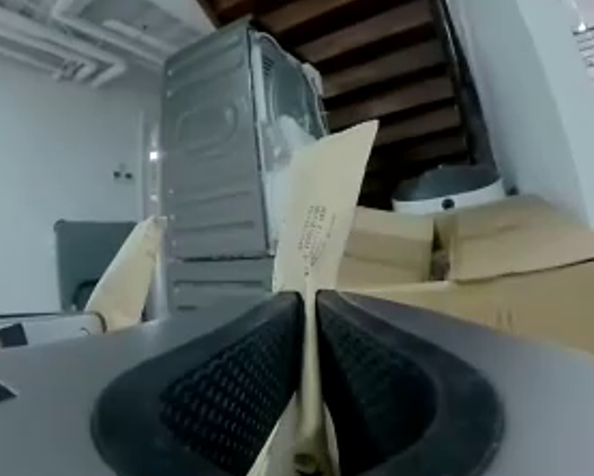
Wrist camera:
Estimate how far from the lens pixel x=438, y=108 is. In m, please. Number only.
1.96
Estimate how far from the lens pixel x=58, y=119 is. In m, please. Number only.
1.99
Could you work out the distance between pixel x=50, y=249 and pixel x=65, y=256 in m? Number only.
0.17
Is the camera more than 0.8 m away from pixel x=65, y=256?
Yes
